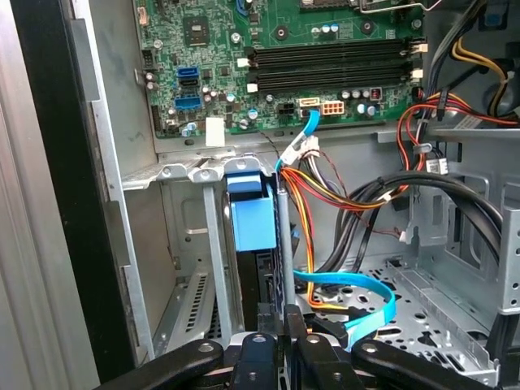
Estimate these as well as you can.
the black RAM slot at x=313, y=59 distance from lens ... 28.2 cm
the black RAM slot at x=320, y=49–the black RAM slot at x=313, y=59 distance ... 1.0 cm
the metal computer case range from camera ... 32.3 cm
